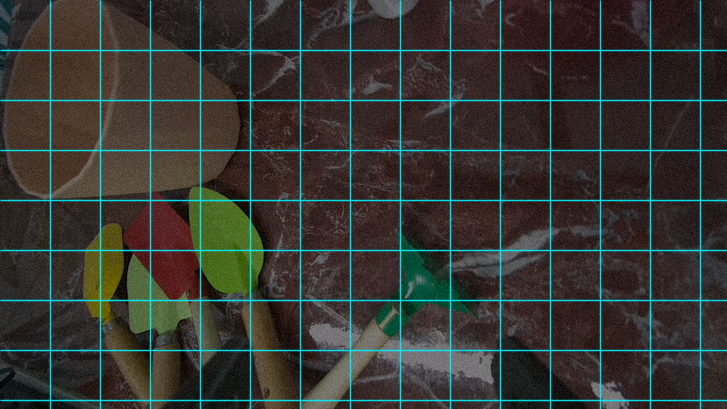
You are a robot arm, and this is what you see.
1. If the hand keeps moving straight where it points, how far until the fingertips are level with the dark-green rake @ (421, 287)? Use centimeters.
about 10.1 cm
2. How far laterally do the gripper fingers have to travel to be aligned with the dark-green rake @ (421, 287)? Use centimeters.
3.3 cm right
